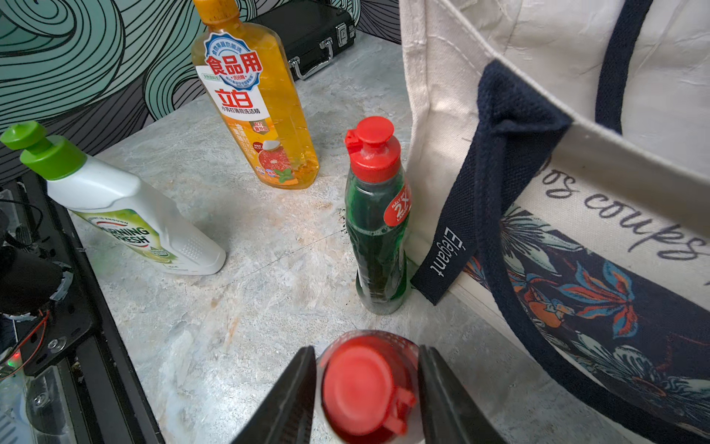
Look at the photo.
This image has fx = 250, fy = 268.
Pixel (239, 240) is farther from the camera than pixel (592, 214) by 21.6 cm.
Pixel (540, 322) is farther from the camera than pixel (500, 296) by 6.7 cm.
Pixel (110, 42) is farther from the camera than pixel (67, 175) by 27.0 cm.
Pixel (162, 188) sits 41.6 cm from the camera.
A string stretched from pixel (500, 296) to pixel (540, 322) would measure 10.7 cm.
